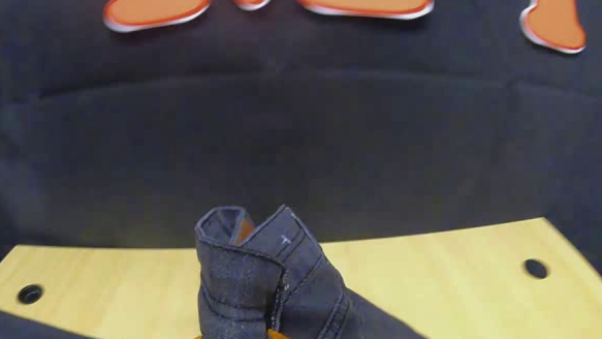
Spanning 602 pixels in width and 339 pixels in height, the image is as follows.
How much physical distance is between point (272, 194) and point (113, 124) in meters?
0.254

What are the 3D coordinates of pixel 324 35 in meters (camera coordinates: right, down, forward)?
(0.037, -0.188, 0.383)

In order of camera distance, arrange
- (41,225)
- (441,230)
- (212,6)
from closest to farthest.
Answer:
(212,6), (41,225), (441,230)

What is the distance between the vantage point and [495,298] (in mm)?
406

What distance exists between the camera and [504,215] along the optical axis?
62.1cm

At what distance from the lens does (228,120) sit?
423 millimetres

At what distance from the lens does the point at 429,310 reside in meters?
0.392

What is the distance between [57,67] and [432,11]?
50.6 cm

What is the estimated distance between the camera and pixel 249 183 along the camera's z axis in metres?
0.470

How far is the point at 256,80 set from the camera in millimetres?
400

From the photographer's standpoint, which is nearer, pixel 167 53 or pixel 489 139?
pixel 167 53

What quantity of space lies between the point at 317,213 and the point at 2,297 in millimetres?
551

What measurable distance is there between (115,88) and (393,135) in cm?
39.5

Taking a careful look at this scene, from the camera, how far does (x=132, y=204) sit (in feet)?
1.475

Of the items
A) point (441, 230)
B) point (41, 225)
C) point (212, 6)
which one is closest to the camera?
point (212, 6)

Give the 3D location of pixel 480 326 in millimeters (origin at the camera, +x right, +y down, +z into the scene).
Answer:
(262, 227, 358)

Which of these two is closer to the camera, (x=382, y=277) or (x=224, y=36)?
(x=224, y=36)

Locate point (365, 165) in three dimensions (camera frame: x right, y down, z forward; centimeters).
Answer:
(9.8, -0.7, 49.7)

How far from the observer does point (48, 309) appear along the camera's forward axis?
33.4cm

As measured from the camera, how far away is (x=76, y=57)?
1.057 feet

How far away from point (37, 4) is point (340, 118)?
1.463ft

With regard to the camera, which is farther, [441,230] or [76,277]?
[441,230]

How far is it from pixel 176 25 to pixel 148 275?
402 mm
